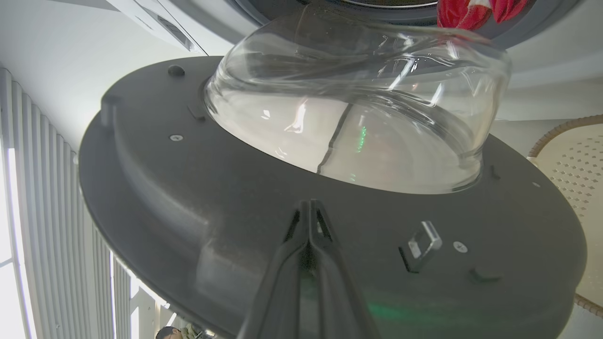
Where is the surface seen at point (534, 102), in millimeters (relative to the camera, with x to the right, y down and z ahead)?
(353, -128, 330)

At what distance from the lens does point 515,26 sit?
0.225 m

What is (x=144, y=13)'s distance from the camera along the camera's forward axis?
278 millimetres

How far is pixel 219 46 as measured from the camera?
0.369 meters

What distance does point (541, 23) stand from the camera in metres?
0.199

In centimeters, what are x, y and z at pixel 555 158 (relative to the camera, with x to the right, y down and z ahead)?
(55.2, -6.1, 47.2)

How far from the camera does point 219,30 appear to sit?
12.73 inches

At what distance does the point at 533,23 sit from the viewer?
0.679ft

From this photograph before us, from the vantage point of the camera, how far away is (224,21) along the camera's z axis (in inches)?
11.81

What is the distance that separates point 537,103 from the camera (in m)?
0.335

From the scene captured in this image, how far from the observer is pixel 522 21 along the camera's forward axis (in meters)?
0.217

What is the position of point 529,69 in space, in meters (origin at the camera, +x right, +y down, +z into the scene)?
(0.275, -0.142, 0.262)
